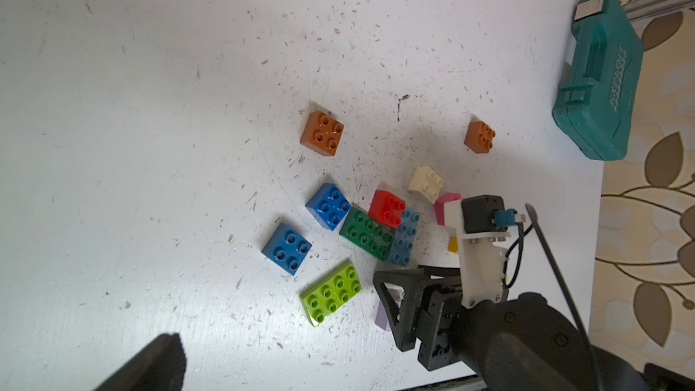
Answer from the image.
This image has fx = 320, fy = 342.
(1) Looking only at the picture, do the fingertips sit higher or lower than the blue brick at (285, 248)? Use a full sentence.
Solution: The fingertips are lower in the picture.
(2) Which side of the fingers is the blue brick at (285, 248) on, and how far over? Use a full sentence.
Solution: The lateral move that lines the hand up with the blue brick at (285, 248) is 45 mm to the left.
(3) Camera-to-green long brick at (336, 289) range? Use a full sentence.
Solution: The distance between the lens and the green long brick at (336, 289) is 323 mm.
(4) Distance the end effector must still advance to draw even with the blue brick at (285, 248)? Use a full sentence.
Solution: The remaining forward travel before the fingers are even with the blue brick at (285, 248) is 163 mm.
